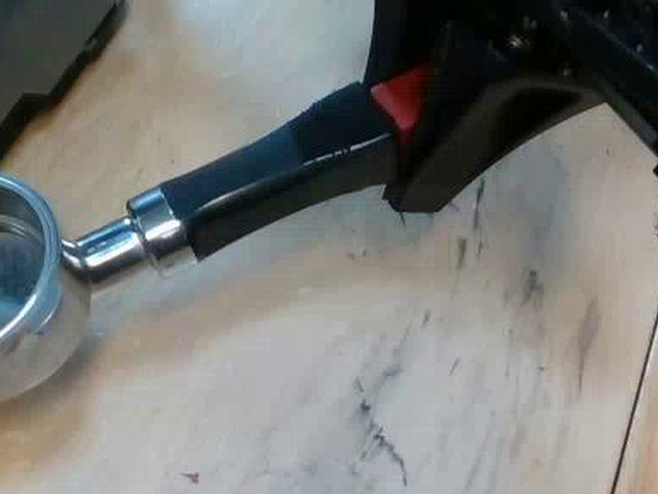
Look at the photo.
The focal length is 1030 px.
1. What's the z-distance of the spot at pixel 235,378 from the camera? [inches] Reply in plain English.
The distance between the lens and the spot at pixel 235,378 is 13.6 inches.
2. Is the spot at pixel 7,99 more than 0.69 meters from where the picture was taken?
no
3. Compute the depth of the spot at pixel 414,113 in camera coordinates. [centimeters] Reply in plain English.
In camera coordinates, the spot at pixel 414,113 has a depth of 31.3 centimeters.
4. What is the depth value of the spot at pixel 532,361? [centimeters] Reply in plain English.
The spot at pixel 532,361 sits 34.9 centimeters from the camera.
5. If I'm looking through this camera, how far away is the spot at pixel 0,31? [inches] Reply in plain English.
The camera sees the spot at pixel 0,31 at a depth of 14.7 inches.
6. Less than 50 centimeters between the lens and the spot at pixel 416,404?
yes
